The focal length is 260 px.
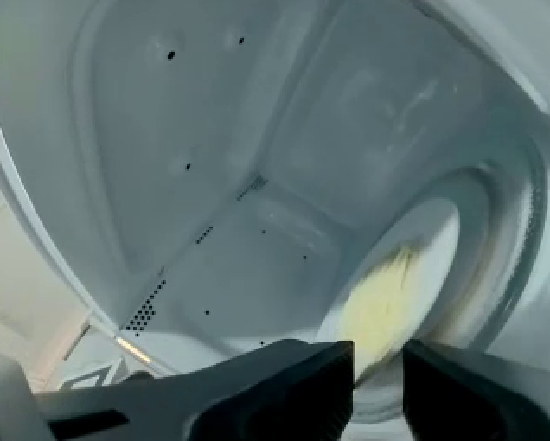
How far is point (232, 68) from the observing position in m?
0.19

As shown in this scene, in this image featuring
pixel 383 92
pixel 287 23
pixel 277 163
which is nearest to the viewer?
pixel 287 23

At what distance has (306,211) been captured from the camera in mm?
370

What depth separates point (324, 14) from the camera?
19.2 centimetres

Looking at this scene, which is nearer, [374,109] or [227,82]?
[227,82]

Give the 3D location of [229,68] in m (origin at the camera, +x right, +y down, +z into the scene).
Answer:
(-0.039, -0.109, 0.185)

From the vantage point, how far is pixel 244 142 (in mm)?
285

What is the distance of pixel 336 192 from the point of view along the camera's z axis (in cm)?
34.0

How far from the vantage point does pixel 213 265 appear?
0.29 meters

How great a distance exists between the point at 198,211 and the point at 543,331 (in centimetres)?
28.8

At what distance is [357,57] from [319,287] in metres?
0.26

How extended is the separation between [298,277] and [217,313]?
110 mm

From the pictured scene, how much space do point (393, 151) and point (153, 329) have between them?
0.968 feet

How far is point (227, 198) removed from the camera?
327mm

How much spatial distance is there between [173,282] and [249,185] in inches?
6.11

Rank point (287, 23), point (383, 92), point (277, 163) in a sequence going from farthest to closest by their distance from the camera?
1. point (277, 163)
2. point (383, 92)
3. point (287, 23)

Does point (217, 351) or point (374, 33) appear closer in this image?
point (374, 33)

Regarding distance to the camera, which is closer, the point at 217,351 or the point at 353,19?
the point at 353,19

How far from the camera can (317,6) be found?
180 millimetres

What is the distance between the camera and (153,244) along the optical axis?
0.767 ft

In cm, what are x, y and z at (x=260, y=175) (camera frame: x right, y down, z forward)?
(-2.1, -6.1, 36.5)

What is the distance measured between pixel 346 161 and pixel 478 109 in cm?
15.9

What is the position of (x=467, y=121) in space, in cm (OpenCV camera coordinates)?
(17.6, -9.8, 19.3)
